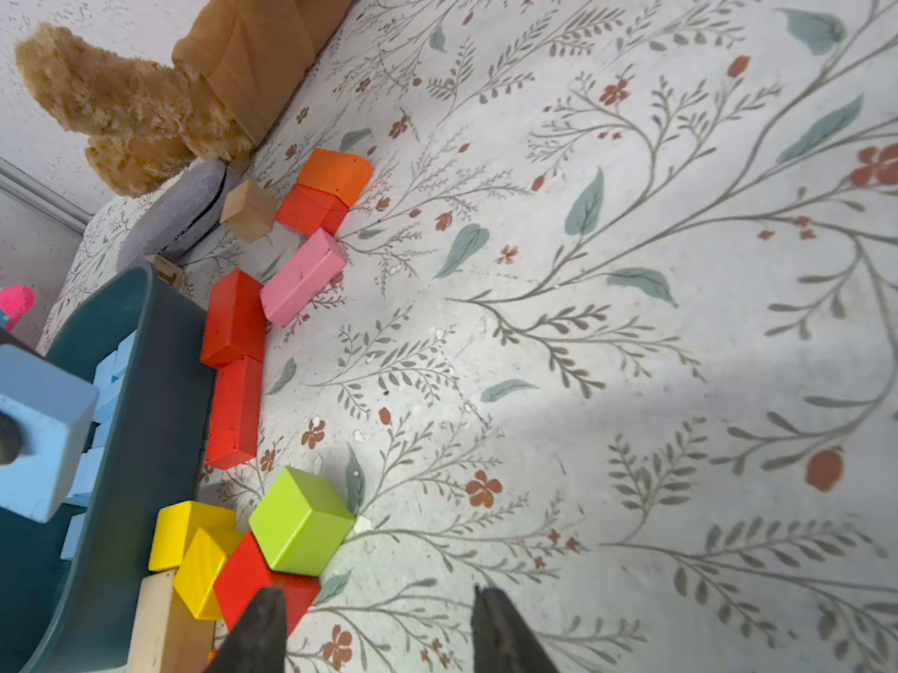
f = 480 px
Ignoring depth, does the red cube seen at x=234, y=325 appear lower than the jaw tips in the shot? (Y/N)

N

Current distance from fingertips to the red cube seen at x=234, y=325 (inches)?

~9 inches

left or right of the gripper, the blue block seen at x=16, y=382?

left

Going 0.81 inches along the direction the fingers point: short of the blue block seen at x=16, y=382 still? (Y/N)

Y

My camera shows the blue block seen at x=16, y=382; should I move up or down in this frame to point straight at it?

up

